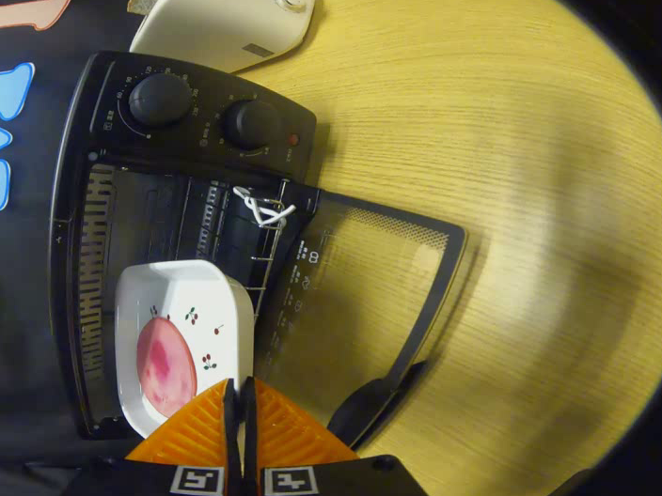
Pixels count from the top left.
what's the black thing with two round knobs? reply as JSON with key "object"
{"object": "toaster oven"}
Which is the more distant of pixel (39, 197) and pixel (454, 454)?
pixel (39, 197)
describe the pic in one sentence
An orange-fingered gripper is at a white cherry-patterned dish holding a pink item, by an open black toaster oven on a yellow wood-grain table.
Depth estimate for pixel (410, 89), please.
~7.6 inches
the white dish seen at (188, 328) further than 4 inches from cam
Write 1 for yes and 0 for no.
1
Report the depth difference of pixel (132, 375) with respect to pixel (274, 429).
~3.5 inches
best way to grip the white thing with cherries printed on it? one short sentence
Pinch it by the rim and keep it level so the pink item inside doesn't slide out.
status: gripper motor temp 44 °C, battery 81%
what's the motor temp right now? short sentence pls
The gripper motor is at 44 °C.
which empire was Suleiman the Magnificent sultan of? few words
The Ottoman Empire
